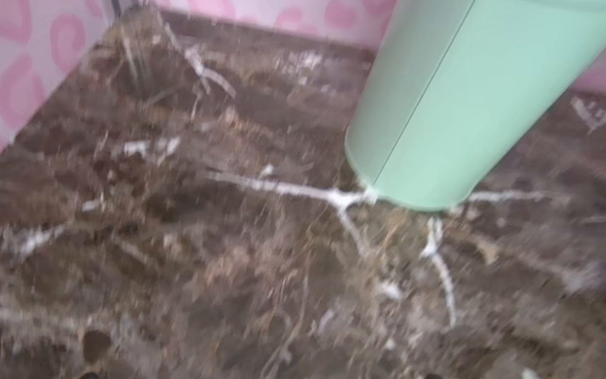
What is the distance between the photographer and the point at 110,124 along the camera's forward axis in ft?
0.812

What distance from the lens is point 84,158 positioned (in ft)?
0.735

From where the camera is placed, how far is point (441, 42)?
0.171 meters

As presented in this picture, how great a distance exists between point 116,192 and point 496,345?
0.847 ft

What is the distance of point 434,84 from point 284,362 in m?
0.161

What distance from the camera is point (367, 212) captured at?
0.784ft

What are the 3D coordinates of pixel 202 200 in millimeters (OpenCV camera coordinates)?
(-72, 7, 222)

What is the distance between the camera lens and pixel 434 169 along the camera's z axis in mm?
220

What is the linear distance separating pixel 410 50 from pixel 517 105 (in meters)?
0.060

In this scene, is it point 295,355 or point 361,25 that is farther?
point 361,25

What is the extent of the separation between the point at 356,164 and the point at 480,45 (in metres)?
0.111

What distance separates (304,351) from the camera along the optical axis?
176mm

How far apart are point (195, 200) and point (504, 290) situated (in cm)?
21.2

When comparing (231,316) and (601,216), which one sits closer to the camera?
(231,316)

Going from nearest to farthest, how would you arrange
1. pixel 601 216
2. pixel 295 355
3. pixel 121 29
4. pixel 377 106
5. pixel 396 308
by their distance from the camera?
pixel 295 355, pixel 396 308, pixel 377 106, pixel 601 216, pixel 121 29

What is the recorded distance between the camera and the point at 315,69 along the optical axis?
33.2 cm

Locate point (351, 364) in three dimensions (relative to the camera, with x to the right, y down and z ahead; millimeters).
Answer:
(26, 91, 177)

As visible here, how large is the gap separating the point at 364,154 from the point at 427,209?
60 millimetres

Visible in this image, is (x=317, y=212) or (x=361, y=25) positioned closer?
(x=317, y=212)

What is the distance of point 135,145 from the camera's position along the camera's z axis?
24.0 centimetres

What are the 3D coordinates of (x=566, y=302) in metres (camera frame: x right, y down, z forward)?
(0.164, 0.068, 0.224)

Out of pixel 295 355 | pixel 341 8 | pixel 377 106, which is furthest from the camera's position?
pixel 341 8

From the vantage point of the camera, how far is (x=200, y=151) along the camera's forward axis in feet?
0.811
